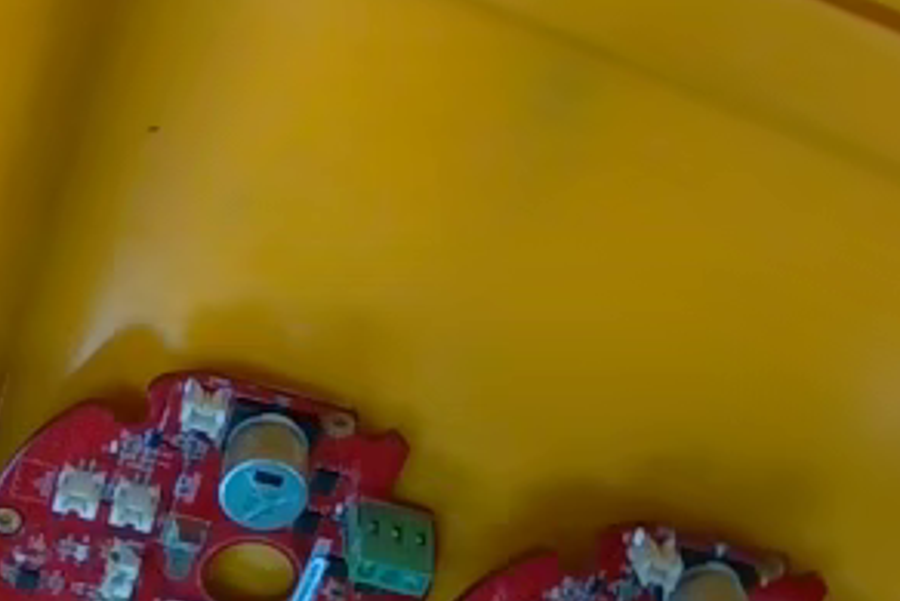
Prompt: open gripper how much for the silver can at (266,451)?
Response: approximately 0.6 in

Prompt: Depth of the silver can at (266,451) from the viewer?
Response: approximately 8.6 in

